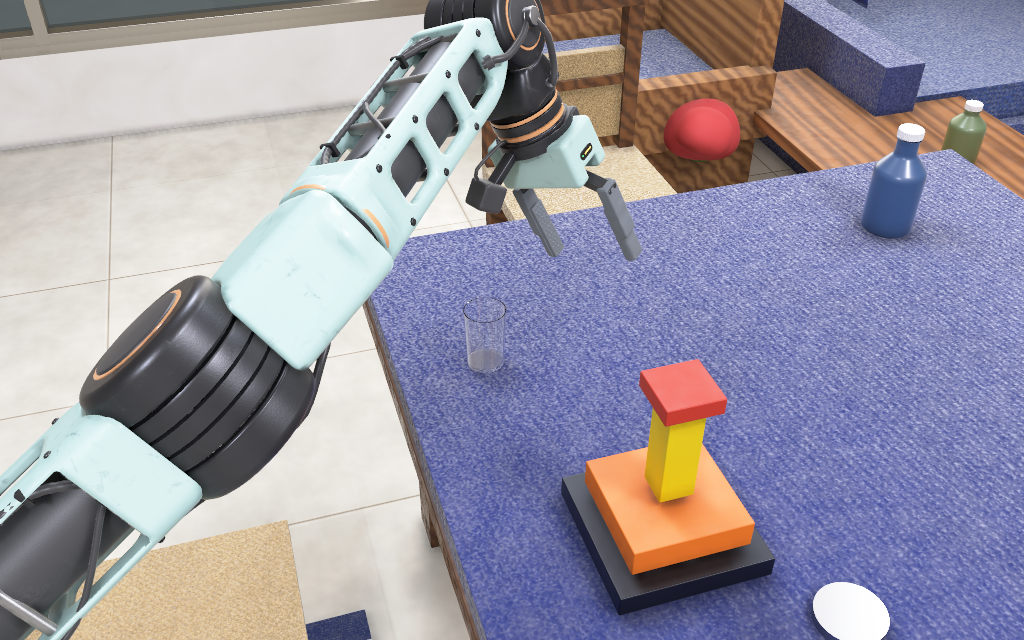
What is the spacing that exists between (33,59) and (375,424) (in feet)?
7.18

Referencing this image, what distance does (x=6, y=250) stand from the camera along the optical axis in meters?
3.28

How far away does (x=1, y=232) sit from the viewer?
11.050 ft

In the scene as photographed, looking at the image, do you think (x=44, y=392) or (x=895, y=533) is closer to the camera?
(x=895, y=533)

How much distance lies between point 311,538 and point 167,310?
1.84 meters

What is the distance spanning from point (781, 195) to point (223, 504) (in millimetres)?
1499

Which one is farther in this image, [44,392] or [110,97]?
[110,97]

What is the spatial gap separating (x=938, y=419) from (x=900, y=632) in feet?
1.42

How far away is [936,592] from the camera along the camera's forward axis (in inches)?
50.51

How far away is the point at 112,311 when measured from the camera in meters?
3.01

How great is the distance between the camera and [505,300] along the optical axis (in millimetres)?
1794

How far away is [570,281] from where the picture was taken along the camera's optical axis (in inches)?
72.56

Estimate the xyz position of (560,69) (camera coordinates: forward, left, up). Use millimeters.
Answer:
(2649, -131, 679)

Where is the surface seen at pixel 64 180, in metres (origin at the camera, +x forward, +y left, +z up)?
(3.656, 1.674, 0.522)

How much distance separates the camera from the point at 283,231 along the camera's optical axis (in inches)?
23.30

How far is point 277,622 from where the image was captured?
1560 millimetres

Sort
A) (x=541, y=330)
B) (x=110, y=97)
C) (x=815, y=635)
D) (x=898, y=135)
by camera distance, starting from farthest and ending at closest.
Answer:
1. (x=110, y=97)
2. (x=898, y=135)
3. (x=541, y=330)
4. (x=815, y=635)

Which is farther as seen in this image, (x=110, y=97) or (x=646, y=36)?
(x=110, y=97)

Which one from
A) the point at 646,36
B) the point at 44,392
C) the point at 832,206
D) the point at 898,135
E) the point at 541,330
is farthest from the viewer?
the point at 646,36

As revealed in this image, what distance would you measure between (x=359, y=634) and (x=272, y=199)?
75.51 inches

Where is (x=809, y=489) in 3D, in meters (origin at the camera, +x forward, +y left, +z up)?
(1.426, -0.434, -0.247)

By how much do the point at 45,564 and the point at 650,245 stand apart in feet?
4.96

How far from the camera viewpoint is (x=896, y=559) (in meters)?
1.33
